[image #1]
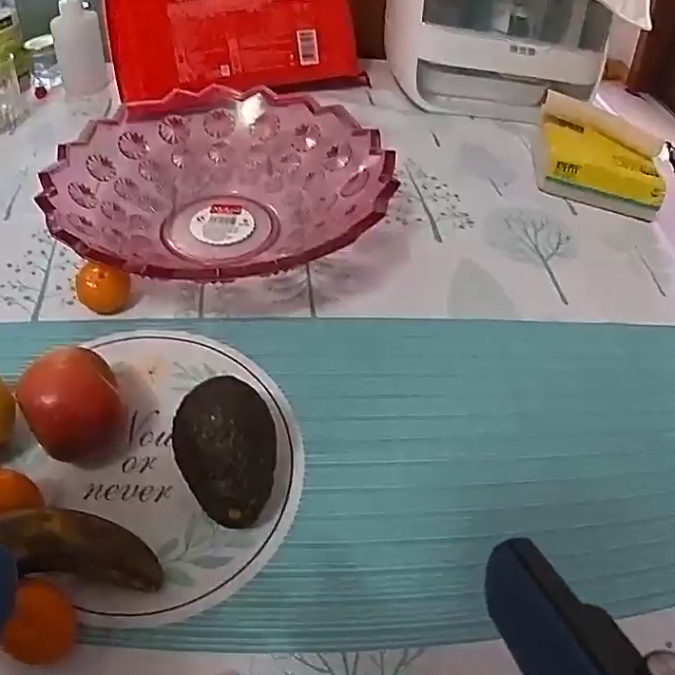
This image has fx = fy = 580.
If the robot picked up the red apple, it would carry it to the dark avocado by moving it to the right in the frame.
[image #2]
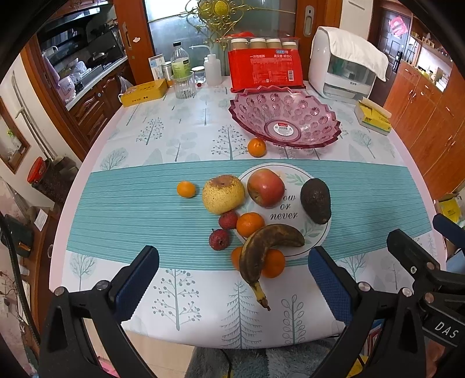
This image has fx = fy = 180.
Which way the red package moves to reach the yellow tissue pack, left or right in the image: right.
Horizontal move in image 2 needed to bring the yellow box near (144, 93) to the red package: right.
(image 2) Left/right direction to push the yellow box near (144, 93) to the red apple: right.
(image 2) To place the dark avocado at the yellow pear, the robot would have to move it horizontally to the left in the image.
